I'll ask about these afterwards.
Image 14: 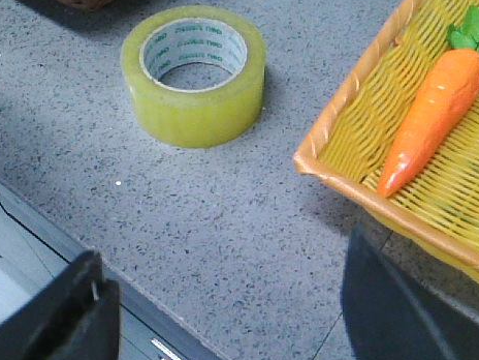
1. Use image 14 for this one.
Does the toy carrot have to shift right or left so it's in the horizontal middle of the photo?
left
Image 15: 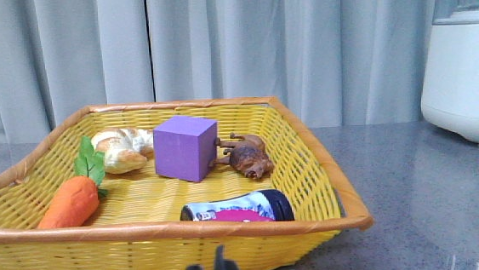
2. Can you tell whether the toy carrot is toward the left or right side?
left
